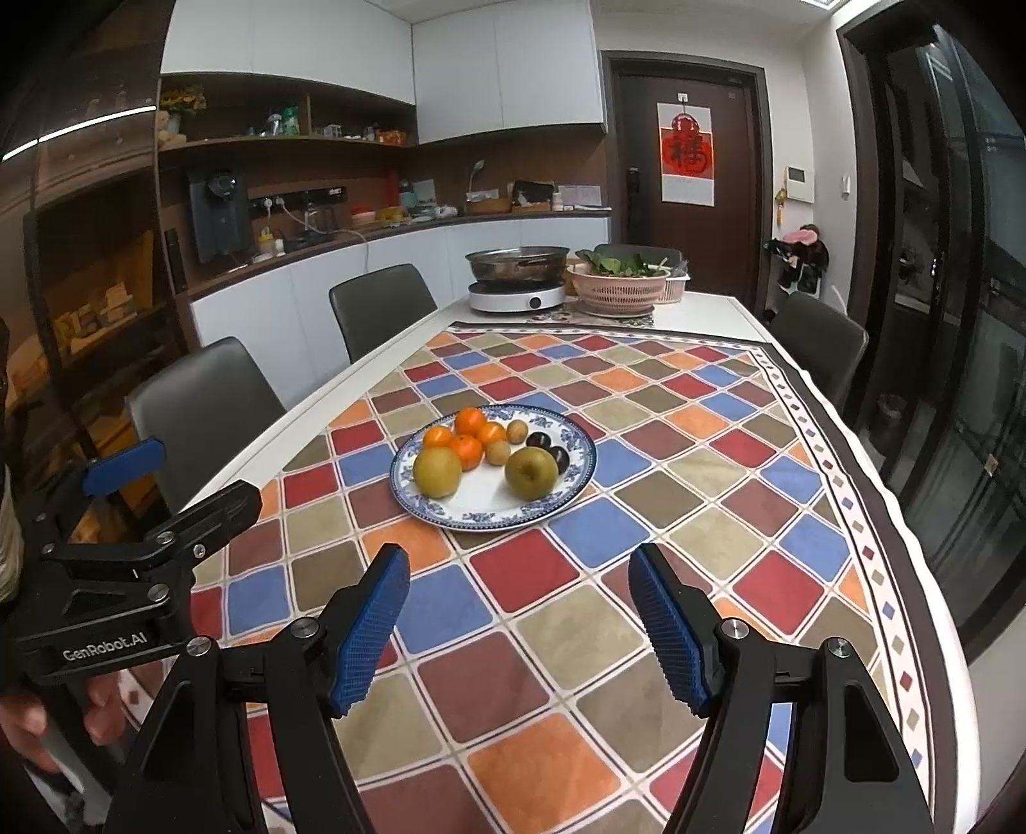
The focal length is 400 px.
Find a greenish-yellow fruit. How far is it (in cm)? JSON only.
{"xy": [436, 467], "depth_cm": 36.3}
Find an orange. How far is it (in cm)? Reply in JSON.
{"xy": [468, 447], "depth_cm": 40.2}
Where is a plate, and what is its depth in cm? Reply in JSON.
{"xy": [482, 505], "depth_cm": 37.0}
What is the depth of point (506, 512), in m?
0.350
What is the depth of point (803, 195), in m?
1.492
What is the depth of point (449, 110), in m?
1.546
